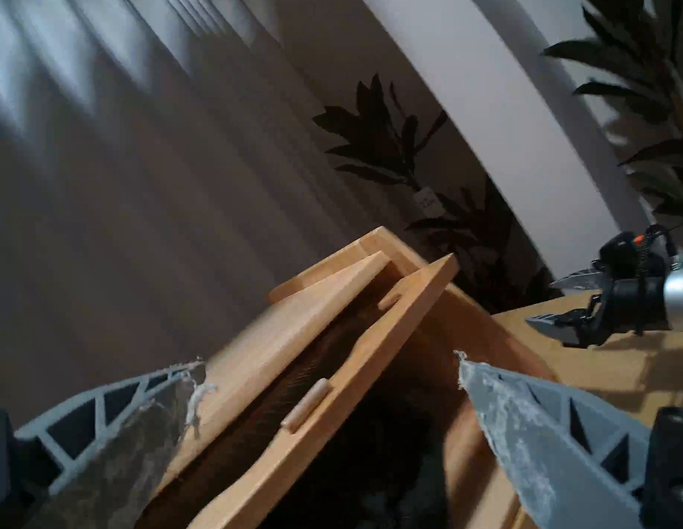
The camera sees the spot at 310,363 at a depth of 31 cm.
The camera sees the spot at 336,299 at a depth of 33 cm.
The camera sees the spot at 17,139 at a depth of 91 cm.
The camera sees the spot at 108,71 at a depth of 113 cm.
